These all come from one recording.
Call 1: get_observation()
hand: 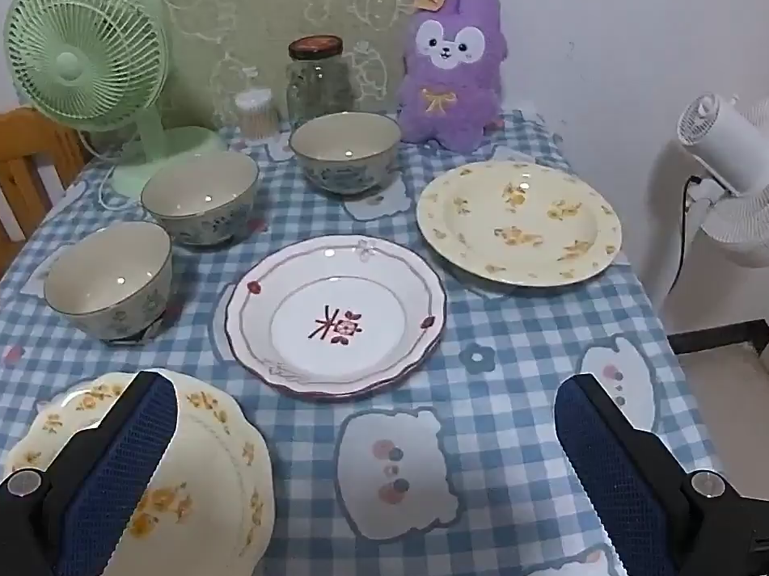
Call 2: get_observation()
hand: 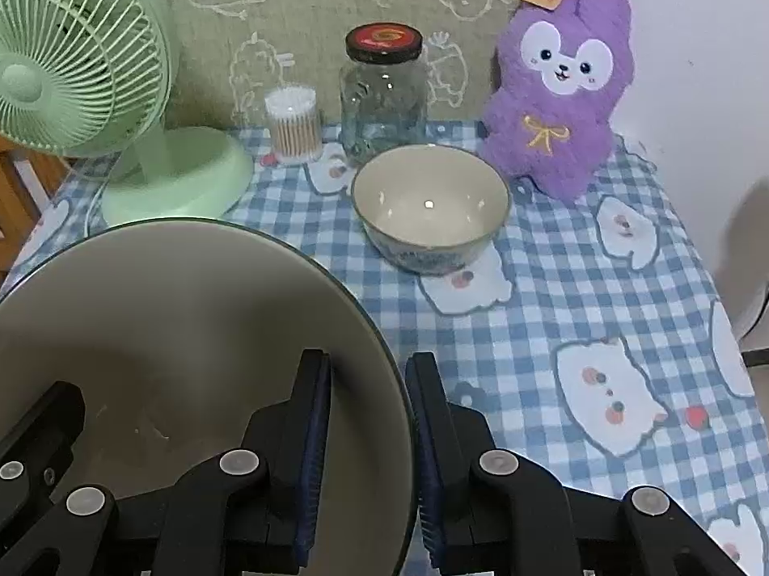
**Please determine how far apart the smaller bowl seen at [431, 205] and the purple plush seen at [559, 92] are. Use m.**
0.161m.

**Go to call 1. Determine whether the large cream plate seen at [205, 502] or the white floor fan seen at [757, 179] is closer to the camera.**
The large cream plate.

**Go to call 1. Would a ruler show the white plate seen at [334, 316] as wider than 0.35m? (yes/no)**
No.

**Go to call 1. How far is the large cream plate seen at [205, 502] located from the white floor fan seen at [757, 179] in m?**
0.782m.

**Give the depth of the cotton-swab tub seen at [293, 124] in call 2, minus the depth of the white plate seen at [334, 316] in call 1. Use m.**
0.066m.

